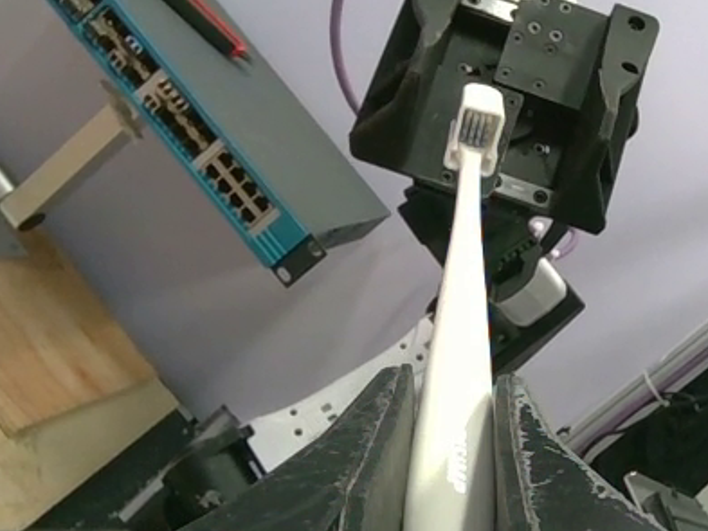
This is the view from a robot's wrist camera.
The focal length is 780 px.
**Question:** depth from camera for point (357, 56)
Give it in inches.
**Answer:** It's about 34.4 in away.

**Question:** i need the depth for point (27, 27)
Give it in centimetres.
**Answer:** Estimated at 94.3 cm.

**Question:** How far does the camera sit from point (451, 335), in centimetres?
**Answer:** Somewhere near 15.3 cm.

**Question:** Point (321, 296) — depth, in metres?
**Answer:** Approximately 0.926 m.

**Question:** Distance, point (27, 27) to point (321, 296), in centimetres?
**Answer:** Roughly 44.5 cm.

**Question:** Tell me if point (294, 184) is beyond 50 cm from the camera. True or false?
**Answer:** True.

